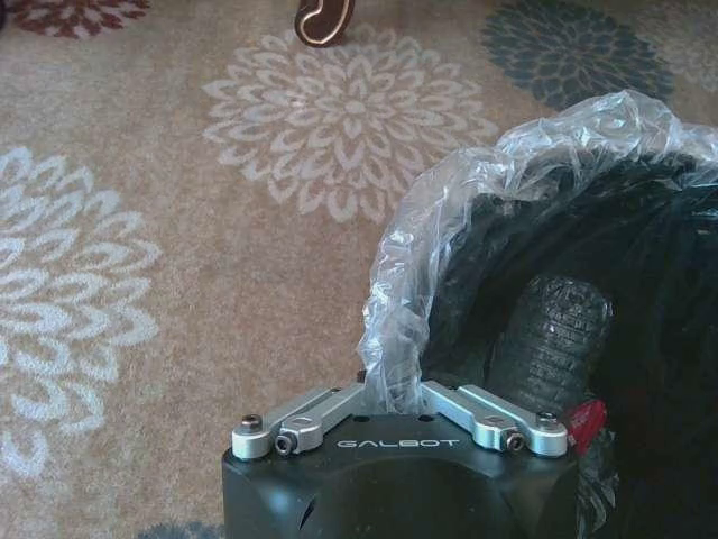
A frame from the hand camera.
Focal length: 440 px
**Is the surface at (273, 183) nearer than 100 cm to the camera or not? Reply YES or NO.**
YES.

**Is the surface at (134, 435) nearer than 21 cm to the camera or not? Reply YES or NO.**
NO.

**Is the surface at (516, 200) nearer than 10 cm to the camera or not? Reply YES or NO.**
NO.

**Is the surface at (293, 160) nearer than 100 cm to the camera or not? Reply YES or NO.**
YES.

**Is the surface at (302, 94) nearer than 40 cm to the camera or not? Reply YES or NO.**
NO.

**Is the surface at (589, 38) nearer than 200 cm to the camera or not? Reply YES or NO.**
YES.

